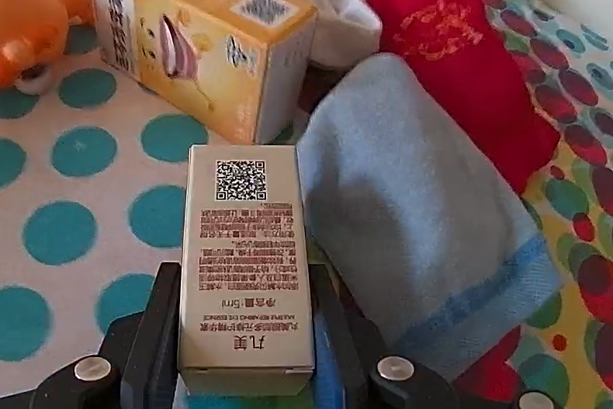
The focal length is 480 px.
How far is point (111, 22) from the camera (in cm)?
17.8
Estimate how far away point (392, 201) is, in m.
0.13
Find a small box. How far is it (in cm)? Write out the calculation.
Position in the image: (247, 262)
Endpoints: (181, 267), (307, 266)
Span in pixels = √((307 - 181)² + (267 - 266)²) = 126 px
Actual span ≈ 2.9 cm
Distance from the camera = focal length · actual span / span in pixels = 480 · 2.9 / 126 = 11.0 cm
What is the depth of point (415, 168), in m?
0.13
